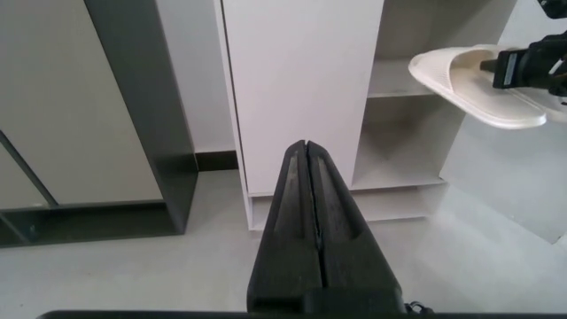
What's the camera depth reading for the spot at x=151, y=164? Give it in metres. Leave out the unit.
0.360
Tell me if the spot at x=131, y=192 is farther away than the spot at x=61, y=48. Yes or no?
Yes.
What distance separates the spot at x=378, y=217 from the camera? Give it in metres. Leave out the unit.
0.460
Tell me: the spot at x=539, y=14 or the spot at x=412, y=222, which is nearer the camera?
spot at x=539, y=14
Next, the distance between the spot at x=412, y=222 and the spot at x=151, y=164. Give it in metres. Leave out the unit.
0.398
From the camera, how far is the spot at x=395, y=257? Give it in metres. Leave out the unit.
0.423
Estimate, in the real 3D scene, the distance from the spot at x=131, y=192 to the spot at x=61, y=48. Give it in metres. Leave out the unit.
0.189
